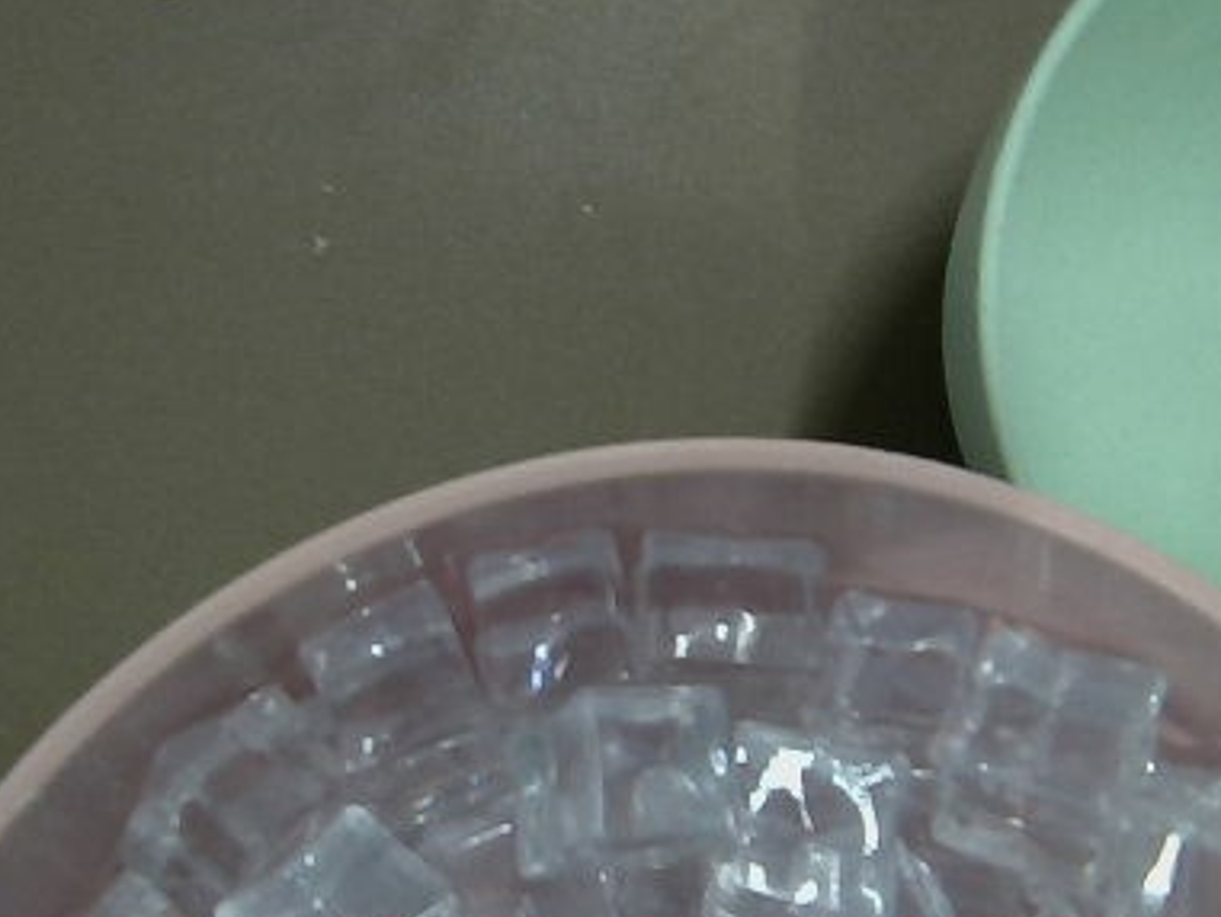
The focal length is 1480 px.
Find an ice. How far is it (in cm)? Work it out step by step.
Pixel: (549, 601)
Edge pixels: (473, 628), (619, 609)
Apparent size = sqrt((619 - 473)**2 + (628 - 609)**2) = 147 px
Physical size ~ 1.9 cm
Depth = focal length * physical size / apparent size = 1480 * 1.9 / 147 = 19.1 cm
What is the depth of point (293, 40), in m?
0.251
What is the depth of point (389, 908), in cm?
19.7
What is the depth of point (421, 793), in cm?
19.7
